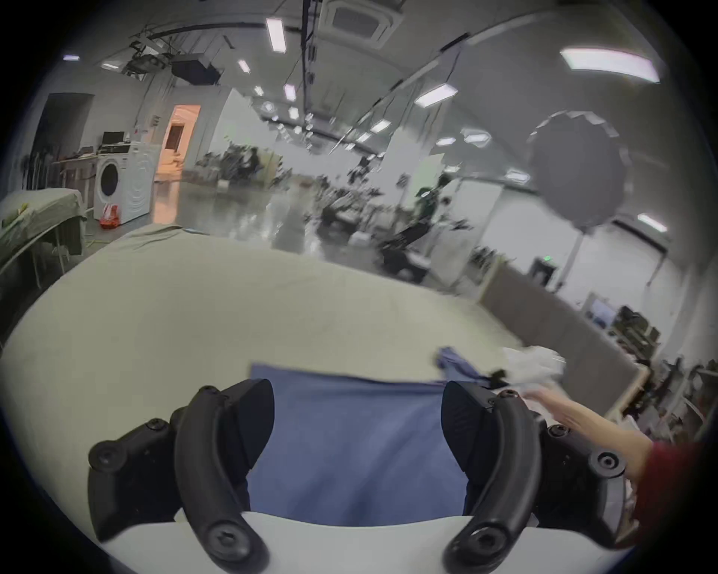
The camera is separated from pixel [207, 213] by 246.8 centimeters.
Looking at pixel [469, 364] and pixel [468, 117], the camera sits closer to pixel [469, 364].
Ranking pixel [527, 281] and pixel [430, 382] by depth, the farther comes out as pixel [527, 281].
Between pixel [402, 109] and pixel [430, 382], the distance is 789.2 centimeters.
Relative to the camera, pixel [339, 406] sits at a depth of 33.8 centimeters.
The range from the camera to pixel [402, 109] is 529.7 centimeters.
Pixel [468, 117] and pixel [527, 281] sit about 768.6 centimeters from each other.
